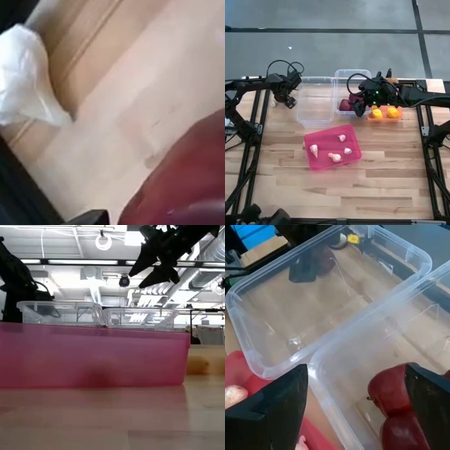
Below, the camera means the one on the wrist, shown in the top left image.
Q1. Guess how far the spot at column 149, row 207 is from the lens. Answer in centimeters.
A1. I'd say 8.2 centimeters.

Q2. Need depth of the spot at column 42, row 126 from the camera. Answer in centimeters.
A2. 17.7 centimeters or so.

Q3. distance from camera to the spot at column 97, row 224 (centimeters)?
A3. I'd say 9.9 centimeters.

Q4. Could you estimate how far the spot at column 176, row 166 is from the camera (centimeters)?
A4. 8.4 centimeters or so.

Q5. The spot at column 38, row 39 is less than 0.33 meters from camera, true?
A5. yep

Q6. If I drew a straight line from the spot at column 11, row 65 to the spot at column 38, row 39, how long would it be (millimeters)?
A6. My estimate is 14 millimeters.

